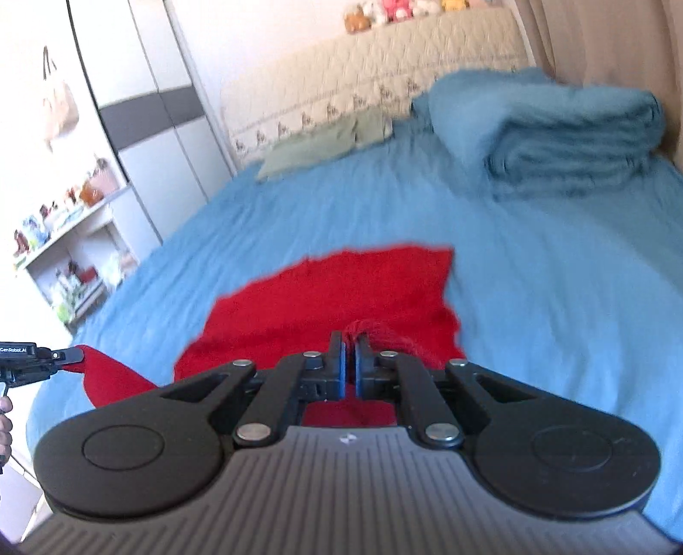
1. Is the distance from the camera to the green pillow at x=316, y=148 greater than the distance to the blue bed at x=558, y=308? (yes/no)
Yes.
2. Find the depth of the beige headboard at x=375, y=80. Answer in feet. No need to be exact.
I'd say 5 feet.
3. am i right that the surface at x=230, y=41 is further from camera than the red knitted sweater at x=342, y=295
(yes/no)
Yes.
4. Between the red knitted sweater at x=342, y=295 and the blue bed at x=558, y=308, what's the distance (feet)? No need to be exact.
Straight line: 1 foot.
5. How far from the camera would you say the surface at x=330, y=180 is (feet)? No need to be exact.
4 feet from the camera.
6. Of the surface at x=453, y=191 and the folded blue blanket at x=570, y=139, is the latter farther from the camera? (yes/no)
No.
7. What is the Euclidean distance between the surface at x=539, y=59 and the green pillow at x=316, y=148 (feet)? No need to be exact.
Around 4 feet.
